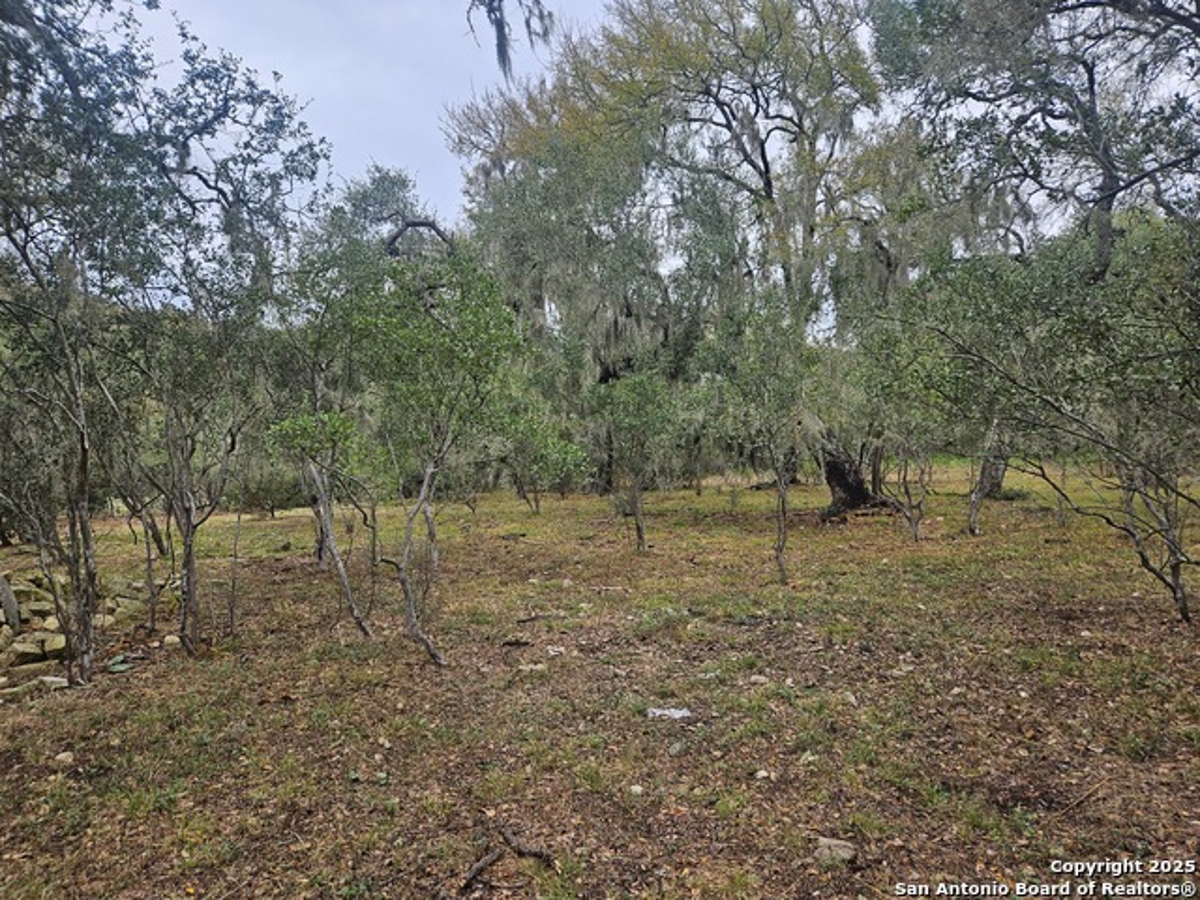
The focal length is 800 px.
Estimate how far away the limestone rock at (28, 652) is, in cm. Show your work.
Edge pixels: (6, 656), (44, 650)
Actual size ~ 27.4 cm
Apparent size = sqrt((44 - 6)**2 + (656 - 650)**2) = 38 px
Distance from the camera = focal length * actual size / apparent size = 800 * 27.4 / 38 = 576.8 cm
